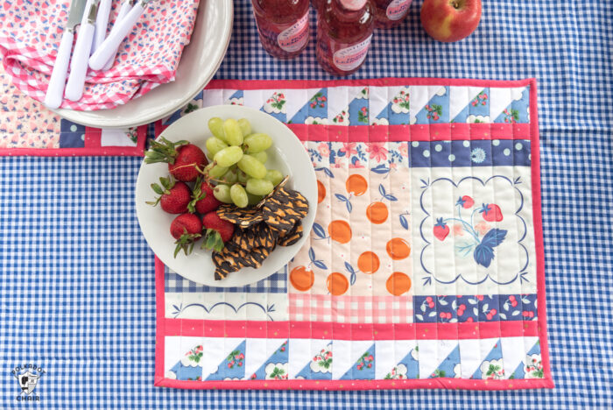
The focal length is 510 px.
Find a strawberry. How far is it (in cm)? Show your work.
Location: (178, 158)
Endpoints: (150, 148), (203, 166)
Apparent size = sqrt((203 - 150)**2 + (166 - 148)**2) = 56 px
True size ~ 6.3 cm
Distance from the camera = focal length * true size / apparent size = 510 * 6.3 / 56 = 57.4 cm
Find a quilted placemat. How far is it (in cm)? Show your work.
Location: (383, 247)
Endpoints: (155, 384), (537, 138)
Apparent size = sqrt((537 - 155)**2 + (384 - 138)**2) = 454 px
True size ~ 56.1 cm
Distance from the camera = focal length * true size / apparent size = 510 * 56.1 / 454 = 63.0 cm
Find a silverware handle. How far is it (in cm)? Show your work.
Location: (59, 72)
Endpoints: (51, 108), (69, 29)
Apparent size = sqrt((69 - 51)**2 + (108 - 29)**2) = 81 px
True size ~ 9.0 cm
Distance from the camera = focal length * true size / apparent size = 510 * 9.0 / 81 = 56.7 cm
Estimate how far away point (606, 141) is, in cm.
64.5
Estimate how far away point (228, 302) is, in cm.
63.1
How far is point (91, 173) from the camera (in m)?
0.640
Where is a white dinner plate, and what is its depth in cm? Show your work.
Location: (278, 159)
Endpoints: (162, 261), (290, 130)
Apparent size = sqrt((290 - 162)**2 + (261 - 130)**2) = 183 px
True size ~ 21.5 cm
Distance from the camera = focal length * true size / apparent size = 510 * 21.5 / 183 = 59.9 cm
